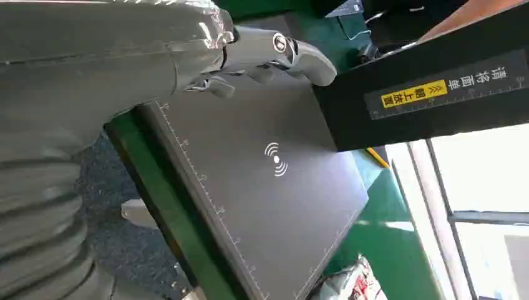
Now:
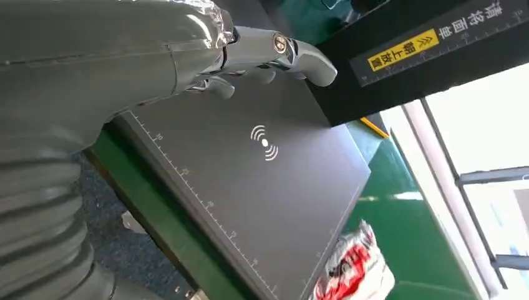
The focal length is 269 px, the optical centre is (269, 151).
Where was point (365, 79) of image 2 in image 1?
[376, 113]
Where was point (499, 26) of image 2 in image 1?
[503, 88]
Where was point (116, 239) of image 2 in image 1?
[112, 227]
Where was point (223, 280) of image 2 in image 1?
[221, 281]
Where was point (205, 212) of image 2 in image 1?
[216, 216]
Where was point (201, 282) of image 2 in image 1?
[201, 282]
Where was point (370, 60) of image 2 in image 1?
[383, 98]
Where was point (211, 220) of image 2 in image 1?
[220, 225]
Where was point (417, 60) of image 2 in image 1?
[426, 105]
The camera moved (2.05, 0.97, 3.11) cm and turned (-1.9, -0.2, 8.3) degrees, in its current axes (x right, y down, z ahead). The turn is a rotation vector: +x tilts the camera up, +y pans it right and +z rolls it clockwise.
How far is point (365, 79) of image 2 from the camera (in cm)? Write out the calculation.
Match in image 1: (376, 113)
Lens distortion: small
With the camera's turn undone = (376, 113) rotated by (1.9, 0.2, -8.3) degrees = (370, 89)
Shift in y = 89 - 79 = 10 px
Pixels from centre = 89 - 151 = -62 px
Depth = (focal length * move down - pixels from centre * move ahead) / shift = (269 * 0.97 - (-62) * 3.11) / 10 = (260.93 - (-192.82)) / 10 = 453.75 / 10 = 45.4 cm
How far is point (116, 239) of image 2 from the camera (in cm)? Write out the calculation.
Match in image 1: (112, 227)
Lens distortion: small
With the camera's turn undone = (112, 227) rotated by (1.9, 0.2, -8.3) degrees = (127, 239)
Shift in x = 127 - 116 = 11 px
Pixels from centre = 127 - 269 = -142 px
Depth = (focal length * move right - pixels from centre * move ahead) / shift = (269 * 2.05 - (-142) * 3.11) / 11 = (551.45 - (-441.62)) / 11 = 993.07 / 11 = 90.3 cm
